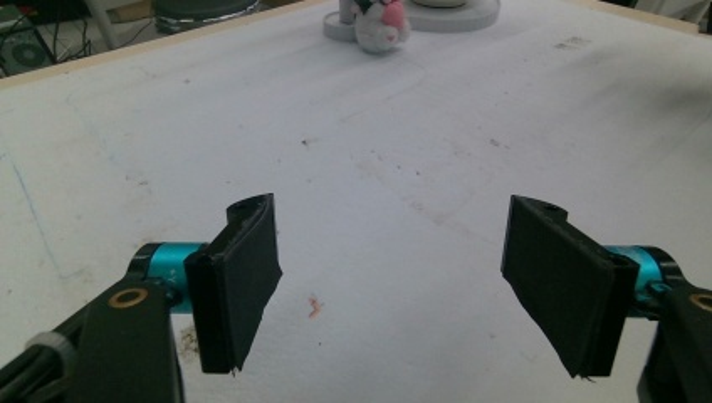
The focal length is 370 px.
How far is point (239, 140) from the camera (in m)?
0.280
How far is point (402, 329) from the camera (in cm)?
17.6
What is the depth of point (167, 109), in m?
0.309
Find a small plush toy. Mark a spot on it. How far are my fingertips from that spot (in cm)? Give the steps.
Where the fingertips would meet: pixel (387, 225), depth ≈ 11.4 cm
Small plush toy: pixel (382, 26), depth ≈ 36.2 cm
Forward = object depth - fingertip depth = 36.2 - 11.4 = 24.8 cm
Right of the fingertips ≈ 1.6 cm
Down from the fingertips ≈ -18.2 cm
Distance = √(forward² + right² + down²) = √(24.8² + 1.6² + (-18.2)²) = 30.8 cm
